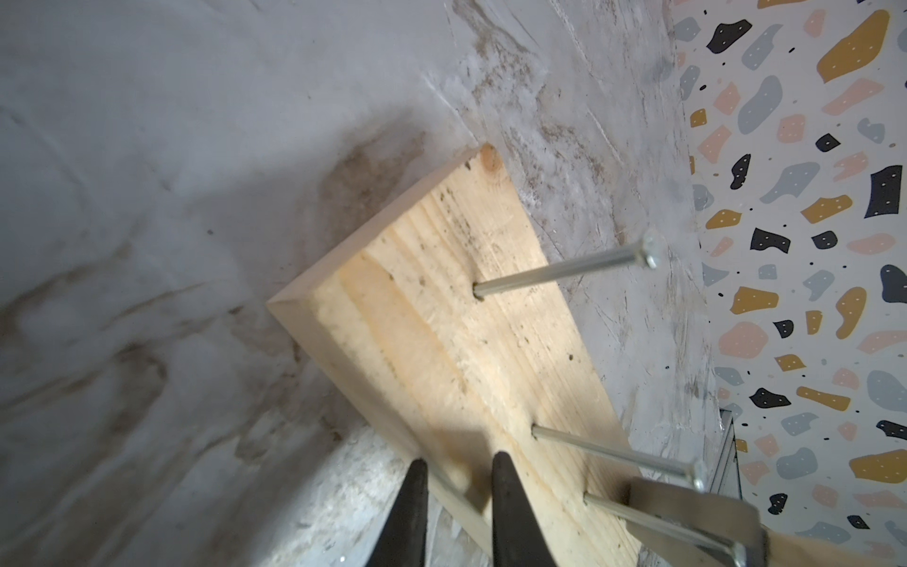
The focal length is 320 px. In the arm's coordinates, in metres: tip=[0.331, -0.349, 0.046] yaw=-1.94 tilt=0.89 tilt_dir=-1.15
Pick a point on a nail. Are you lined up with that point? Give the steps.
Nail: pixel (609, 507)
Where the gripper would land, going straight down: (448, 475)
Offset right in the image: about 0.077 m
Offset up in the image: about -0.028 m
Image right, in the arm's axes = (cos(yaw), sin(yaw)) = (cos(-1.94), sin(-1.94)) = (-0.361, -0.933)
Image up, in the arm's axes = (-sin(yaw), cos(yaw)) = (0.933, -0.361)
Move = offset right * image right + offset up * image up = 0.077 * (-0.361, -0.933) + (-0.028) * (0.933, -0.361) = (-0.054, -0.062) m
Target = tip + move = (0.331, -0.349) + (-0.054, -0.062) = (0.277, -0.411) m
Distance to move = sqrt((-0.054)^2 + (-0.062)^2) = 0.082 m
Lined up (within 0.02 m)? 0.082 >= 0.02, so no
